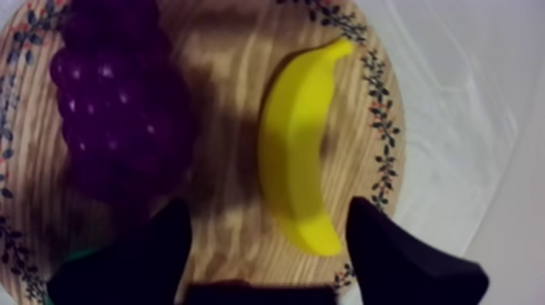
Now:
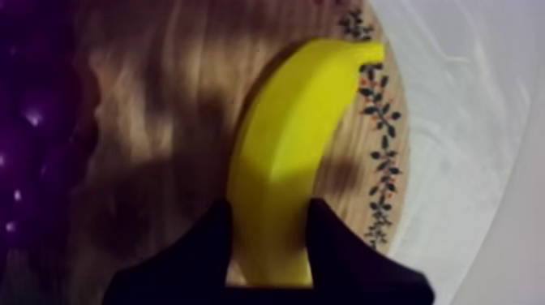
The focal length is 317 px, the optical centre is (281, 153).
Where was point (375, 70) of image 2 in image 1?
[383, 96]
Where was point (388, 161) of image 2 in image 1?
[388, 164]
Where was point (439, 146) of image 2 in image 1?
[430, 158]
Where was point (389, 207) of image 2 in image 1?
[386, 201]
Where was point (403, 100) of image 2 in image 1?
[402, 120]
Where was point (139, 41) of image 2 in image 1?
[224, 60]
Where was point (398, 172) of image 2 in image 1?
[395, 174]
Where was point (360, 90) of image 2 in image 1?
[371, 109]
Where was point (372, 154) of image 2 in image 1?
[376, 158]
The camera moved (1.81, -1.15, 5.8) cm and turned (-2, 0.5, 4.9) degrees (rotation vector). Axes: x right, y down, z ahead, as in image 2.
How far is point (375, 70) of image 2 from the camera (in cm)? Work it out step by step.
Match in image 1: (383, 96)
Lens distortion: too large to triangulate
Depth ≈ 16.0 cm
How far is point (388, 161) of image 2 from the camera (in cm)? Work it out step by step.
Match in image 1: (388, 164)
Lens distortion: small
With the camera's turn undone = (388, 164) rotated by (2, -0.5, -4.9) degrees = (385, 144)
Parallax in y = 144 − 161 = -17 px
Pixels from centre = 144 − 153 = -9 px
Depth = (focal length × move down − pixels from centre × move ahead) / parallax = (317 × (-1.15) − (-9) × 5.8) / (-17) = (-364.55 − (-52.2)) / (-17) = -312.35 / (-17) = 18.4 cm
